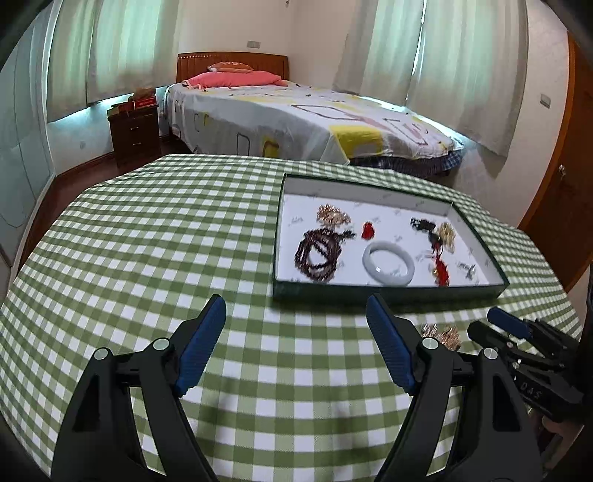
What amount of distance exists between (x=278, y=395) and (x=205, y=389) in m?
0.06

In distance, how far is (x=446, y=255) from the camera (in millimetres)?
297

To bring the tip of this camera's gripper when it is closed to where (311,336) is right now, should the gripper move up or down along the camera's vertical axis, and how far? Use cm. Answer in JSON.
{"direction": "down", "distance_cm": 5.1}

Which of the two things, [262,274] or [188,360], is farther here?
[262,274]

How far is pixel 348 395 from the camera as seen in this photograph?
0.15 meters

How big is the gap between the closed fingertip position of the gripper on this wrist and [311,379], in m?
0.09

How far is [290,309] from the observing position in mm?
210

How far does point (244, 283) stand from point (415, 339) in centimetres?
18.1

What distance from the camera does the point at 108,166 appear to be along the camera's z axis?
1.50 metres

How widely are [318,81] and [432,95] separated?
1312 mm

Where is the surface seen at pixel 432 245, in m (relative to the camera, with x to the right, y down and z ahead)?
(0.208, 0.009, 0.307)

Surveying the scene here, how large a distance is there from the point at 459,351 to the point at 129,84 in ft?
8.30

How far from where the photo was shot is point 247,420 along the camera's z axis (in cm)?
12.7

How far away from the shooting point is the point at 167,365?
2.49 inches

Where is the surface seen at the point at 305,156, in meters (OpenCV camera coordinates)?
(0.025, -0.223, 0.586)

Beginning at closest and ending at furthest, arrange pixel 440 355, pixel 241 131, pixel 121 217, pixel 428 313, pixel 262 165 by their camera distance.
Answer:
pixel 440 355, pixel 428 313, pixel 121 217, pixel 262 165, pixel 241 131

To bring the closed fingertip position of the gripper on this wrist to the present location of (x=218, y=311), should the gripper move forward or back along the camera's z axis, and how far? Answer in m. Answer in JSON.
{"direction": "back", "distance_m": 0.026}

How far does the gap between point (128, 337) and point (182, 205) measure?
0.705 feet

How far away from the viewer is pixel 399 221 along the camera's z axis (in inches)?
13.64

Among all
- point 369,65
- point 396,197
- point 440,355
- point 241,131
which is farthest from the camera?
point 369,65

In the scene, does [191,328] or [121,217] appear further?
[121,217]

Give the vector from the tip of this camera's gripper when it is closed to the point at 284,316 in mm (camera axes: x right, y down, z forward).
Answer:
(-11, 37, 73)

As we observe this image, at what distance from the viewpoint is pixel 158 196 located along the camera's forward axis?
32.8 cm

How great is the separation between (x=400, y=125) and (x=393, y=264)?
98.3 cm

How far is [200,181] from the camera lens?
370 mm

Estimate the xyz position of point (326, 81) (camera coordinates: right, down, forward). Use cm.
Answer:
(31.8, -167.7, 199.1)

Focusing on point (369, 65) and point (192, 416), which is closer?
point (192, 416)
